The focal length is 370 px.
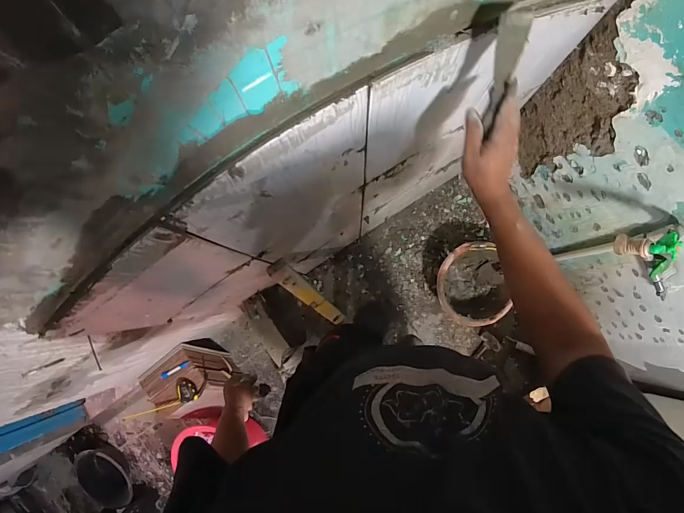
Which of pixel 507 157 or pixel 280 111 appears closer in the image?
pixel 280 111

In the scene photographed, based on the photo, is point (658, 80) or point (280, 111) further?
point (658, 80)

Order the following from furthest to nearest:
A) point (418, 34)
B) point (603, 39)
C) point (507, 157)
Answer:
point (603, 39) → point (507, 157) → point (418, 34)

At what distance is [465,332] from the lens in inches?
52.35

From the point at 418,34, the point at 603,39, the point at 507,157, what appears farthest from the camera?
the point at 603,39

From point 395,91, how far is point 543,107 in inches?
24.06

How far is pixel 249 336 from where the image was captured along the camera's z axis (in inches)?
56.59

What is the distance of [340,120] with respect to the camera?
378 millimetres

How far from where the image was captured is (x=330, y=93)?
13.16 inches

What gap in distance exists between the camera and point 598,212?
786mm

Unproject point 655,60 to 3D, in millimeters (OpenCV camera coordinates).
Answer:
(515, -334, 378)

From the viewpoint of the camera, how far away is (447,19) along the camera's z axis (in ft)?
0.998

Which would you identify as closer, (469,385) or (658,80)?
(469,385)

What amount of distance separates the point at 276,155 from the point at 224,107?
10.8 centimetres

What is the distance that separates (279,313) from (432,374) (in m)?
1.014

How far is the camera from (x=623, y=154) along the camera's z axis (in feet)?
1.921

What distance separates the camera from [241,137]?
12.88 inches

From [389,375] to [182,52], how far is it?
1.023ft

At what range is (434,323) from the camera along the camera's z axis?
1.346 meters

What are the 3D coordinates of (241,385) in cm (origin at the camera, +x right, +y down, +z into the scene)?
(-19.3, 23.6, 63.0)

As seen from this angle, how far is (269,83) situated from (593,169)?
2.619 feet

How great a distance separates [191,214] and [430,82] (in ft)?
1.058

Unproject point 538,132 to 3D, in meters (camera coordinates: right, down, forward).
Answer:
(0.520, -0.335, 0.842)
